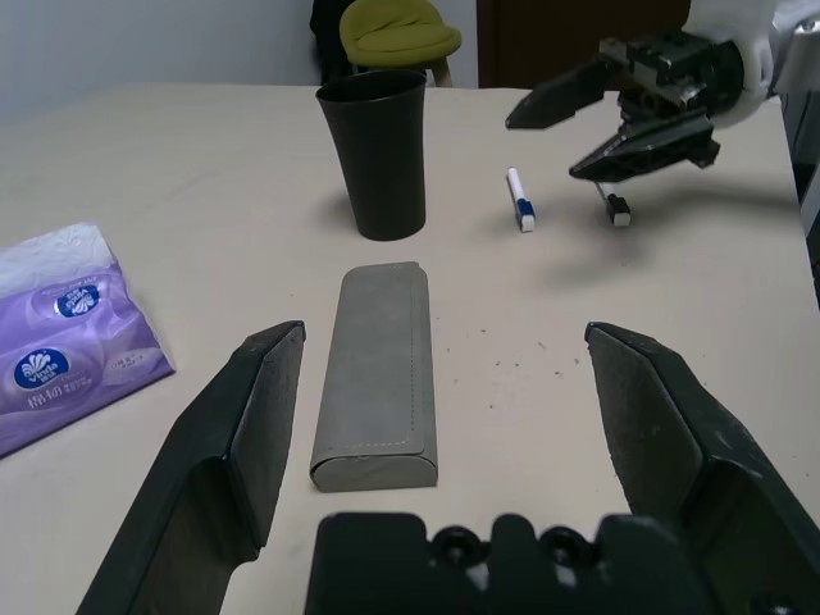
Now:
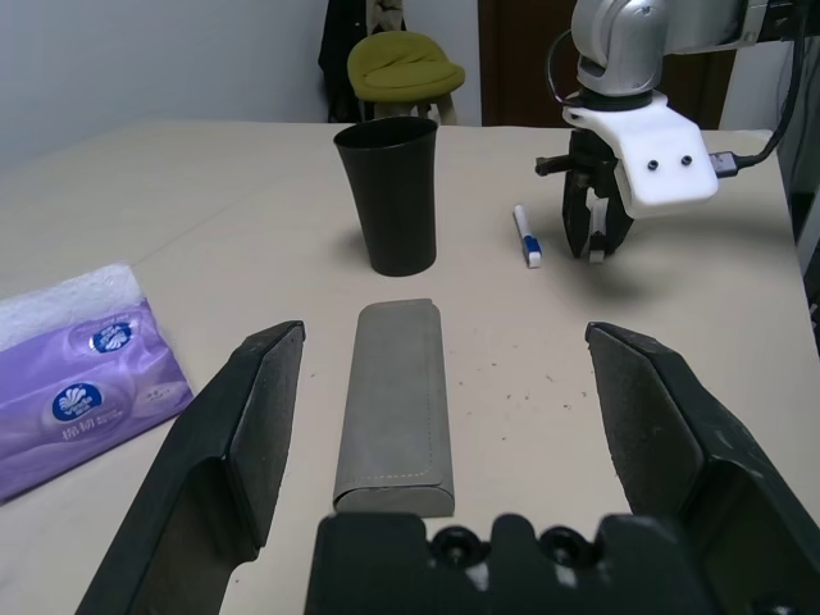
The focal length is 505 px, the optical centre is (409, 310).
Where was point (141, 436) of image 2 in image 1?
[114, 404]
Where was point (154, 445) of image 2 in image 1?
[128, 416]
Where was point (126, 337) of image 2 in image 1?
[93, 301]
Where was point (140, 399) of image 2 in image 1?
[110, 365]
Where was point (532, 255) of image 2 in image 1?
[525, 219]
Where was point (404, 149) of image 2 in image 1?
[389, 103]
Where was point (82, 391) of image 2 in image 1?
[47, 357]
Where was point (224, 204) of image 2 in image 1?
[207, 167]
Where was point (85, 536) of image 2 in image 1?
[52, 507]
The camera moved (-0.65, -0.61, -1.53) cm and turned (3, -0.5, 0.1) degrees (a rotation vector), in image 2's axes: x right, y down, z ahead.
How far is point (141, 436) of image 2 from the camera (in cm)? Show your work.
Same point in image 1: (114, 404)
Lens distortion: small
Corrected for the turn = (114, 404) rotated by (-3, 0.5, -0.1) degrees = (117, 432)
Shift in x = 117 − 141 = -24 px
Pixels from centre = 117 − 409 = -292 px
Depth = (focal length × move right − pixels from centre × move ahead) / shift = (505 × (-0.65) − (-292) × (-1.53)) / (-24) = (-328.25 − 446.76) / (-24) = -775.01 / (-24) = 32.3 cm
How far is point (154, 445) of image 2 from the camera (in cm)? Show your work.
Same point in image 1: (128, 416)
Lens distortion: small
Corrected for the turn = (128, 416) rotated by (-3, 0.5, -0.1) degrees = (130, 444)
Shift in x = 130 − 154 = -24 px
Pixels from centre = 130 − 409 = -279 px
Depth = (focal length × move right − pixels from centre × move ahead) / shift = (505 × (-0.65) − (-279) × (-1.53)) / (-24) = (-328.25 − 426.87) / (-24) = -755.12 / (-24) = 31.5 cm
